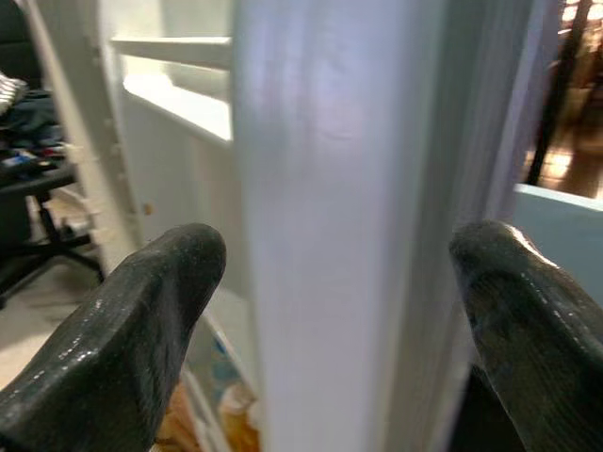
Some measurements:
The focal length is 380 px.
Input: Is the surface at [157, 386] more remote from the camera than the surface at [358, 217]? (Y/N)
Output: N
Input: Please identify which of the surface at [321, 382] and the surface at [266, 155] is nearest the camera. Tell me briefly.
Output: The surface at [266, 155] is nearer the lens.
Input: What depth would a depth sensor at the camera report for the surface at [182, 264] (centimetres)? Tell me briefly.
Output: Looks like 8.0 cm.
